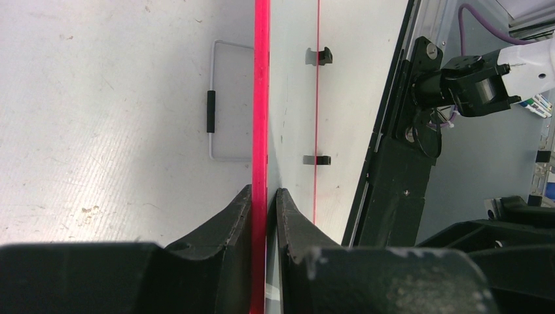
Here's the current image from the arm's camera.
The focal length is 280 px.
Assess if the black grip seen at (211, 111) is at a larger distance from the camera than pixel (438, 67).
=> No.
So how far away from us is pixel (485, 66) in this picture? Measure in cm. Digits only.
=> 38.0
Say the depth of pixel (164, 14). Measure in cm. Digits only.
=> 33.2
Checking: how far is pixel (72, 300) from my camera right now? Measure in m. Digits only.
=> 0.030
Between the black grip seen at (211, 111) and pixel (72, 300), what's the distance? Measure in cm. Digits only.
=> 34.2
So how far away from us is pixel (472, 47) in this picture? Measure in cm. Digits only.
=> 58.6
